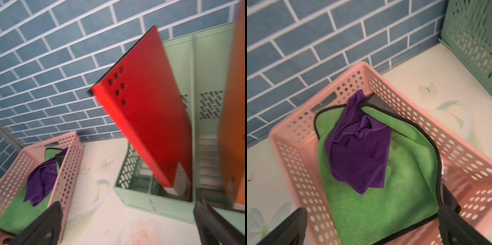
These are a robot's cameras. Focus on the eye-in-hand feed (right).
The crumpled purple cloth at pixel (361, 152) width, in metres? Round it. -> 0.14 metres
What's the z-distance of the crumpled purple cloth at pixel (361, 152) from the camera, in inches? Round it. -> 11 inches
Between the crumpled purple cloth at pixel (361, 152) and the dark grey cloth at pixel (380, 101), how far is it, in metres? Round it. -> 0.12 metres
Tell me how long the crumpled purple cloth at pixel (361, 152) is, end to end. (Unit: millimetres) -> 200 millimetres
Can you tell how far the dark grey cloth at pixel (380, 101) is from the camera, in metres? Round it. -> 0.33 metres
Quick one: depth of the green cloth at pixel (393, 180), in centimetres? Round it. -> 26 centimetres
